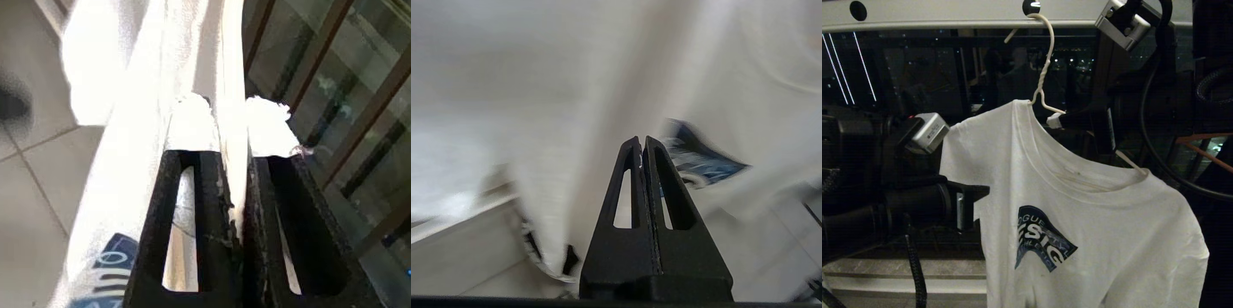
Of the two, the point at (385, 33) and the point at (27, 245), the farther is the point at (27, 245).
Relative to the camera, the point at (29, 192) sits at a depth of 56 in.
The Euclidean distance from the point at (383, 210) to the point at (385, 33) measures 12 in.
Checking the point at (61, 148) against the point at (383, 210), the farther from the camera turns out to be the point at (61, 148).
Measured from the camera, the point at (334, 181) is 40 in away.
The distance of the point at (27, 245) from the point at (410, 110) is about 37 in.
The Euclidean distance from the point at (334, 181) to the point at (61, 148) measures 31 in.
